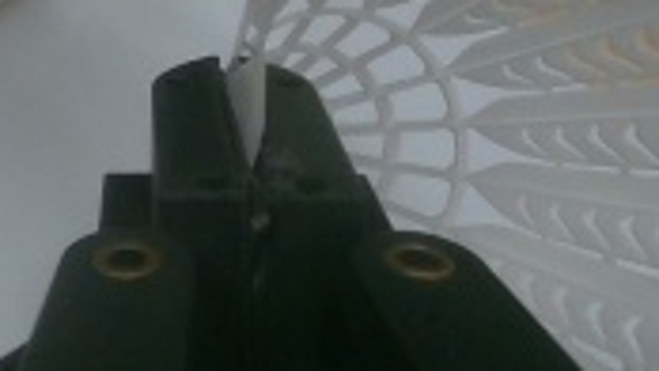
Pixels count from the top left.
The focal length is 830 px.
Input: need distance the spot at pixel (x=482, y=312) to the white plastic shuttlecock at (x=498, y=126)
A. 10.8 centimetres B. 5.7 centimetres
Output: A.
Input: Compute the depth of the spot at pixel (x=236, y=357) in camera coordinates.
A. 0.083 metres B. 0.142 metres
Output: A.
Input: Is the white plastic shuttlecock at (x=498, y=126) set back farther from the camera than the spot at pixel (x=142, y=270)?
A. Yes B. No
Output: A.
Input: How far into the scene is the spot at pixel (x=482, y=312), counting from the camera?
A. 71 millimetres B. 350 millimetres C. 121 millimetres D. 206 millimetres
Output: A.
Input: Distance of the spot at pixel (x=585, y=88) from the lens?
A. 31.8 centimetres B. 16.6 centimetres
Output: B.
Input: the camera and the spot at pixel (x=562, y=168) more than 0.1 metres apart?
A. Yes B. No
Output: A.
